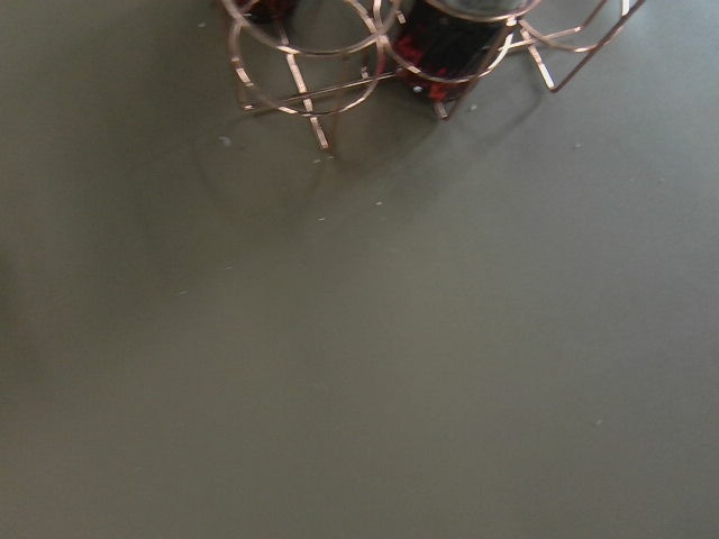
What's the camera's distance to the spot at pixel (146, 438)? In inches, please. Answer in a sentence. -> The spot at pixel (146, 438) is at a depth of 12.1 inches.
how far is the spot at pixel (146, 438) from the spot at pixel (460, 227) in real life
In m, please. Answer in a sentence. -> A string stretched from the spot at pixel (460, 227) to the spot at pixel (146, 438) would measure 0.239 meters.
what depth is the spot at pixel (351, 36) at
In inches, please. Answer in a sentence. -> The spot at pixel (351, 36) is at a depth of 14.8 inches.
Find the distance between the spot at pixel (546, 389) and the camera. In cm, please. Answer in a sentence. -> The camera sees the spot at pixel (546, 389) at a depth of 34.6 centimeters.
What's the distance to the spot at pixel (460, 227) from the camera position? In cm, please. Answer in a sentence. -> Along the camera's viewing axis, the spot at pixel (460, 227) is 35.9 centimeters out.
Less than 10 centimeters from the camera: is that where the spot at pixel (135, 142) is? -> no
